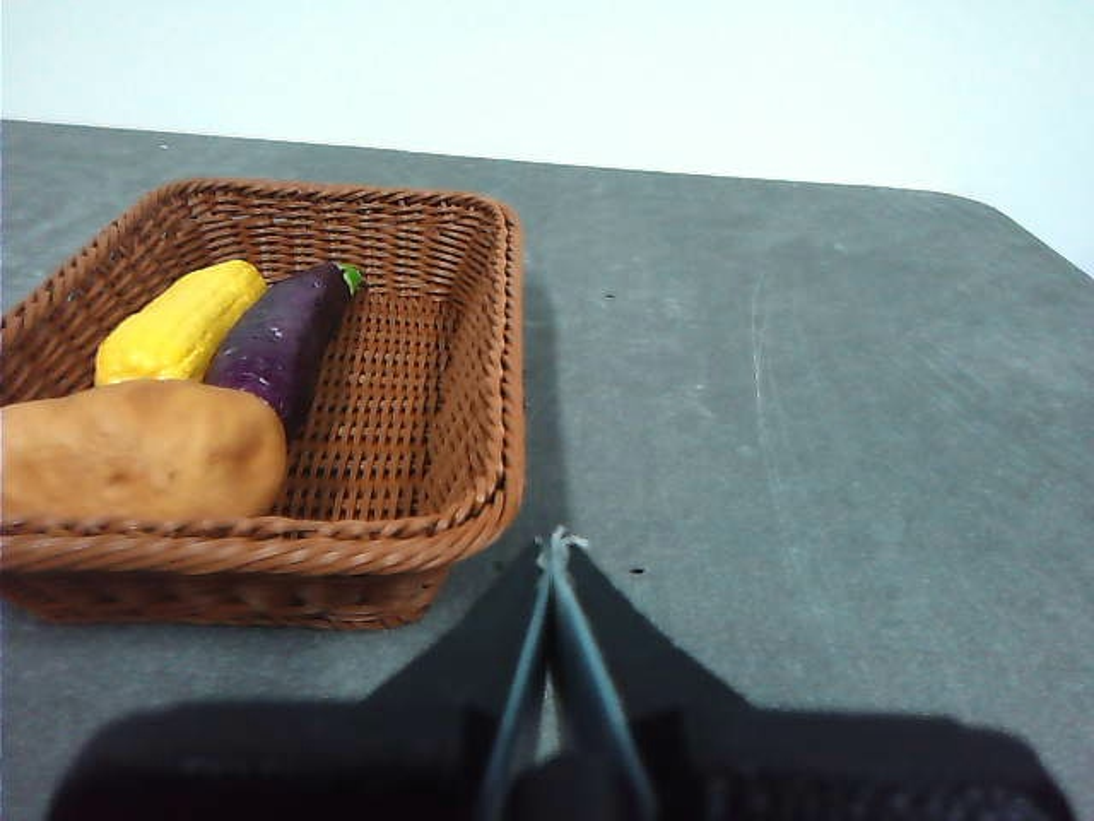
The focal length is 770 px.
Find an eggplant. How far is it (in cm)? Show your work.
Location: (282, 336)
Edges: (244, 313), (321, 358)
Span in the image = sqrt((321 - 244)^2 + (358 - 313)^2) = 89 px
True span ≈ 3.6 cm
Depth = focal length * true span / span in the image = 770 * 3.6 / 89 = 31.1 cm
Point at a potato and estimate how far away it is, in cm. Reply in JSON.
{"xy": [139, 452], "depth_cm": 21.9}
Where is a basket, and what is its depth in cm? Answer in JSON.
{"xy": [448, 448], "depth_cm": 29.8}
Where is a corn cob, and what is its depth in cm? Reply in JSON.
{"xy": [180, 318], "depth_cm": 30.8}
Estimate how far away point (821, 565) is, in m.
0.302
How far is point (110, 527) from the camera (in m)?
0.200
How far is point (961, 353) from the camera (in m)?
0.460
